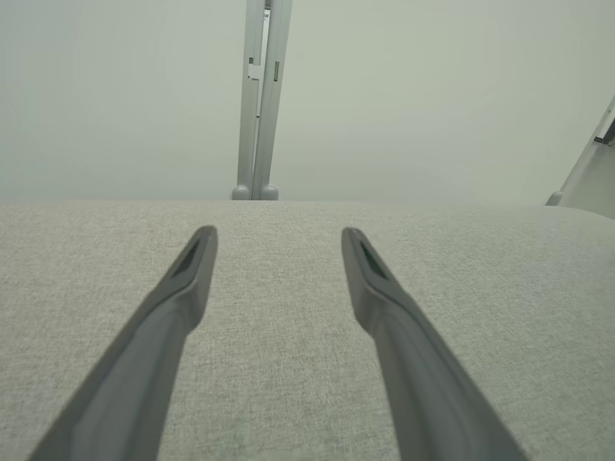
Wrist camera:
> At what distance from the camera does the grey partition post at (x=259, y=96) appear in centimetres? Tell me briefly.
About 59.8 cm.
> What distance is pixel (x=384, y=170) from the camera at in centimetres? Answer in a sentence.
Its depth is about 78.9 cm.
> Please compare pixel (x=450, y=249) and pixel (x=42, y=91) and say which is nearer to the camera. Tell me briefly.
Pixel (x=450, y=249).
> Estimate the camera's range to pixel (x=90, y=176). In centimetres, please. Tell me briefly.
About 56.9 cm.
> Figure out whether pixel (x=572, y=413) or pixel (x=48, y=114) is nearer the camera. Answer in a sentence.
It's pixel (x=572, y=413).
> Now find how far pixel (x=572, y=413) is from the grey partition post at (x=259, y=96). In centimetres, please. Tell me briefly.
Approximately 60.2 cm.
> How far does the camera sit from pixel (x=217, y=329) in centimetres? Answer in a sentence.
It's roughly 20.0 cm from the lens.
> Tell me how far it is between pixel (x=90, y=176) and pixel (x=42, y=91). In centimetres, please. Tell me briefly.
16.8 cm or so.
